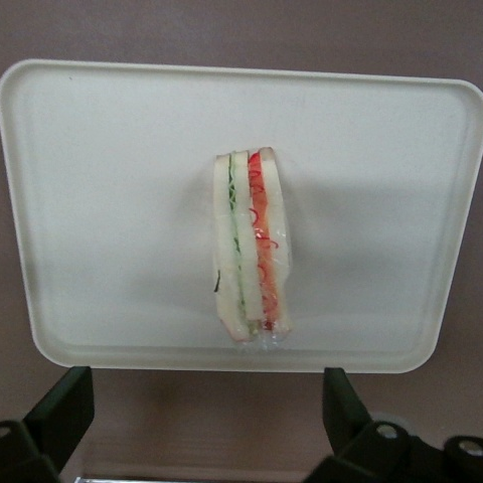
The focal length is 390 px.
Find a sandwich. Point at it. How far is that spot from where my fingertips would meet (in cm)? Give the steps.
Where the fingertips would meet: pixel (211, 371), depth ≈ 16.3 cm
Sandwich: pixel (253, 247), depth ≈ 28.1 cm
Forward = object depth - fingertip depth = 28.1 - 16.3 = 11.8 cm
Right of the fingertips ≈ 2.1 cm
Down from the fingertips ≈ -5.2 cm
Straight-line distance = √(forward² + right² + down²) = √(11.8² + 2.1² + (-5.2)²) = 13.1 cm
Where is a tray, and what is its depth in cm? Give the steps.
Position in the image: (98, 141)
Opposite edges: (13, 211), (463, 231)
Size in pixels = √((463 - 13)² + (231 - 211)²) = 450 px
Physical size ≈ 38.6 cm
Depth = focal length · physical size / size in pixels = 390 · 38.6 / 450 = 33.5 cm
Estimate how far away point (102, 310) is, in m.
0.360
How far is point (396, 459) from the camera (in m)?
0.093
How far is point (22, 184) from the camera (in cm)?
32.0
